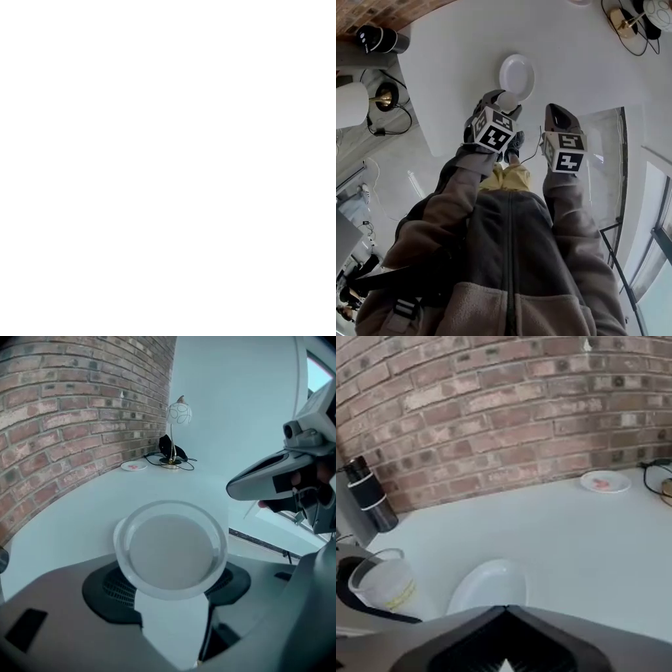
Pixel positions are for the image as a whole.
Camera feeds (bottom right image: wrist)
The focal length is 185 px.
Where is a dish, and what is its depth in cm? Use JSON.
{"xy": [492, 584], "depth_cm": 31.0}
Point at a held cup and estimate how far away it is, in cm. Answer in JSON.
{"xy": [385, 580], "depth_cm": 13.0}
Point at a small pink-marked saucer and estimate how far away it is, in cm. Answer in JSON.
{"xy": [603, 482], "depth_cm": 51.4}
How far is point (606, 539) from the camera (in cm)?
34.6
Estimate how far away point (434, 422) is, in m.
0.484
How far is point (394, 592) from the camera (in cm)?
12.8
